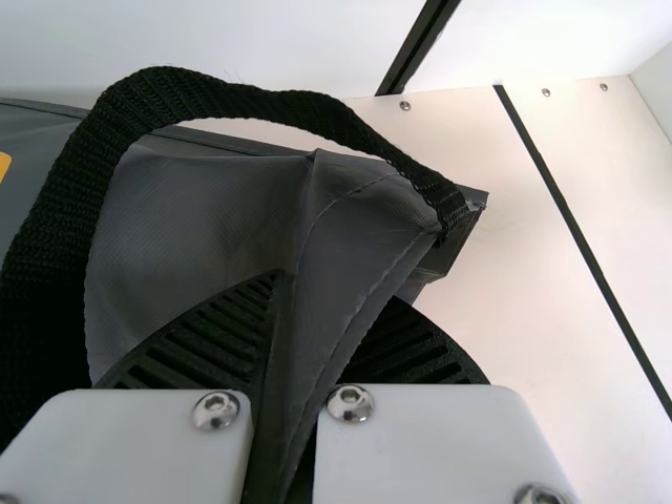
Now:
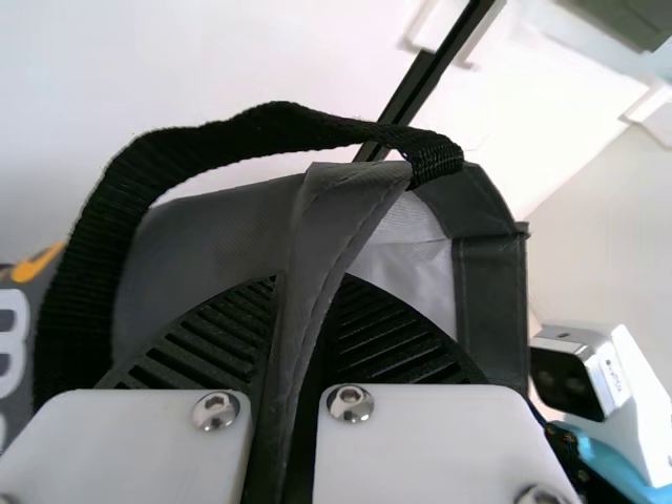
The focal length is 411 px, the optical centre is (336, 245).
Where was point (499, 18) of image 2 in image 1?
out of view
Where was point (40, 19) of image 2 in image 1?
out of view
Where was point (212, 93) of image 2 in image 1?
out of view
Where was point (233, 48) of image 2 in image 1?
out of view
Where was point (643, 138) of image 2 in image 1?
out of view
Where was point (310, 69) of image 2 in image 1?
out of view
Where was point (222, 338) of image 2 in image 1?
on the gripper
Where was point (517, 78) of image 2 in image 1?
out of view
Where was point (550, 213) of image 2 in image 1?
out of view
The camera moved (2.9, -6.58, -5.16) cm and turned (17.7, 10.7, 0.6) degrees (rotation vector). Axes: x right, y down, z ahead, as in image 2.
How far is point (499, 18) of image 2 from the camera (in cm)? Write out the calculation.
Same point in image 1: out of view, so can't triangulate
Depth by eye ≈ 35.0 cm
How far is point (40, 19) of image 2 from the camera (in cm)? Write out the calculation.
Same point in image 1: out of view, so can't triangulate
Depth by eye ≈ 22.3 cm
